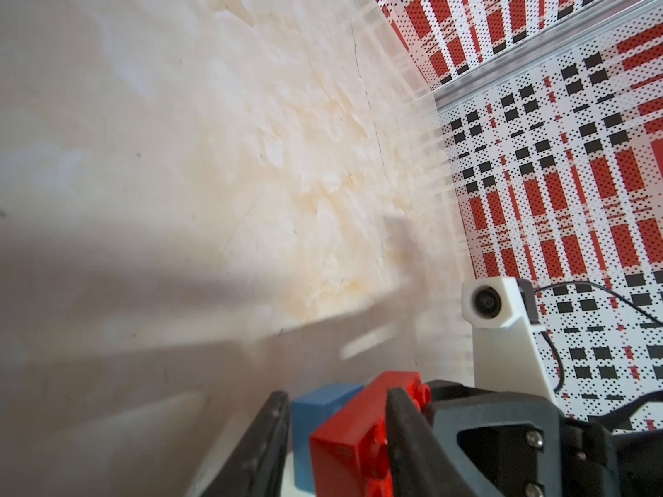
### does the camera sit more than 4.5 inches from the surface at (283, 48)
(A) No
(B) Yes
(B) Yes

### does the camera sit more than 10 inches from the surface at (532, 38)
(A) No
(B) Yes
(B) Yes

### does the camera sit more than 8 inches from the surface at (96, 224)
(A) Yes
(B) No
(B) No

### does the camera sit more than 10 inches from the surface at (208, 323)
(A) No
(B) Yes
(A) No

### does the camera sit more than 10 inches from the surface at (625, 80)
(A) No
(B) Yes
(B) Yes

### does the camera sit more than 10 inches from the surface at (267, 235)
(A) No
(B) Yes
(A) No

